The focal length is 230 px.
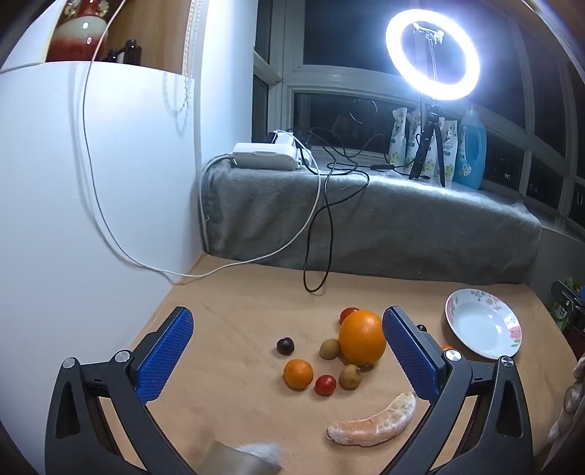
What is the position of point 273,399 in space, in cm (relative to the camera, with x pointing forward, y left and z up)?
(21.0, 1.7, -17.8)

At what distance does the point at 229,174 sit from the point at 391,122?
37.59 inches

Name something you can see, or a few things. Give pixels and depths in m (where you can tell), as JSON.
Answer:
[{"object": "flowered white plate", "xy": [483, 323]}, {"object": "cherry tomato", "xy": [325, 384], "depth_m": 0.215}, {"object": "dark grape", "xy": [285, 345], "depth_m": 0.270}, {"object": "white cabinet", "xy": [140, 164], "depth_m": 0.253}, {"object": "small mandarin", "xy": [298, 373], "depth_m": 0.221}]

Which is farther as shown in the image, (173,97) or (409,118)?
(409,118)

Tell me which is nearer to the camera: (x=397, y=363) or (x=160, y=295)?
(x=397, y=363)

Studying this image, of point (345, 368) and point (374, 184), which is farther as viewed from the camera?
point (374, 184)

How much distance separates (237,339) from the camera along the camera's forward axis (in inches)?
11.38

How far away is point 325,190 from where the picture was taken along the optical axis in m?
0.368

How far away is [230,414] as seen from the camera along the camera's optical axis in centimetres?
18.7

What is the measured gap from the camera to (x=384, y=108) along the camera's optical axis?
903 millimetres

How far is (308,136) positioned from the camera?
3.489ft

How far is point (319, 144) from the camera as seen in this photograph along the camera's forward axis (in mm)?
1068

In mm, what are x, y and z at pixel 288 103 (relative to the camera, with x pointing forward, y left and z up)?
(955, 2, 684)

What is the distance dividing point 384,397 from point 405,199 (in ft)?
1.030

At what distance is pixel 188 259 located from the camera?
41.8 centimetres

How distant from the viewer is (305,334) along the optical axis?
0.996 ft

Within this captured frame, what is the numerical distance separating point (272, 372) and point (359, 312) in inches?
5.29

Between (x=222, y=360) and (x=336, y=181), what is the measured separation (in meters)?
0.329
